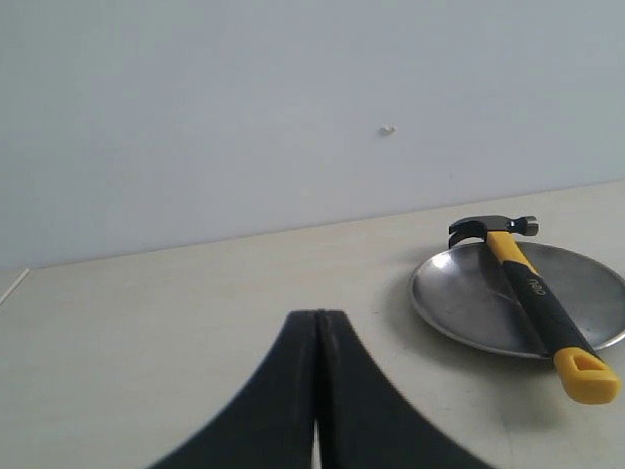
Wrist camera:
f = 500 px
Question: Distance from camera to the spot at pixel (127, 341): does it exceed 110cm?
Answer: no

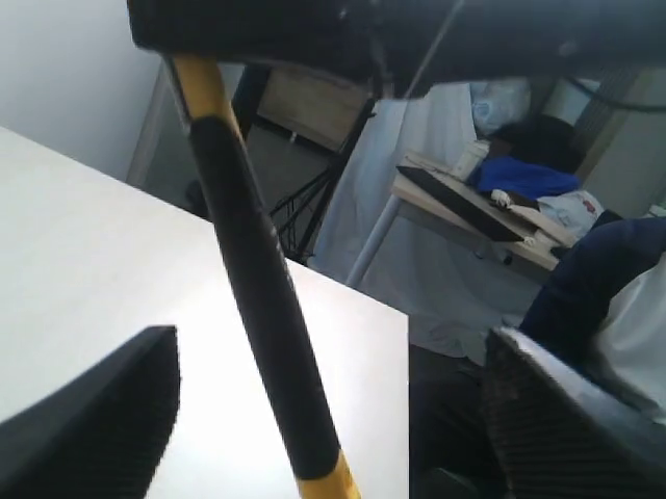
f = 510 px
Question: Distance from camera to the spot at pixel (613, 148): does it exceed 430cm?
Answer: no

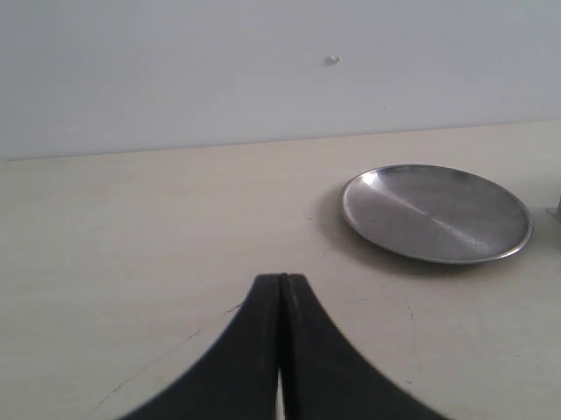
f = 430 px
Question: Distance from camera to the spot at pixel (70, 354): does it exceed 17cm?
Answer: yes

